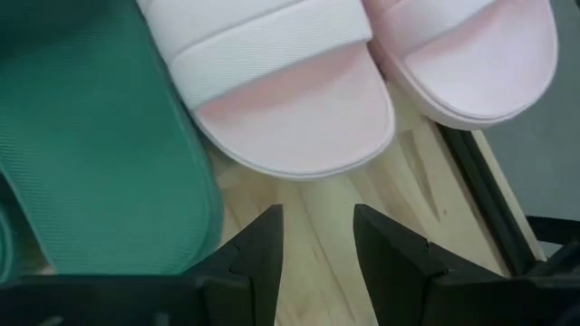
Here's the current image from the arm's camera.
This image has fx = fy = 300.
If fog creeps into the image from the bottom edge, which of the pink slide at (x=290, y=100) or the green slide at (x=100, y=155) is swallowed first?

The green slide.

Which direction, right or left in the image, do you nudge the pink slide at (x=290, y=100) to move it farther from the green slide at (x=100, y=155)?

Right.

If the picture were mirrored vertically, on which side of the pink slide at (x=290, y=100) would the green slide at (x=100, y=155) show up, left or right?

Left.

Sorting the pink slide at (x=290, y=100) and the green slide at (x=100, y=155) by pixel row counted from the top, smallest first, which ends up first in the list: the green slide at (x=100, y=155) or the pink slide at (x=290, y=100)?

The pink slide.

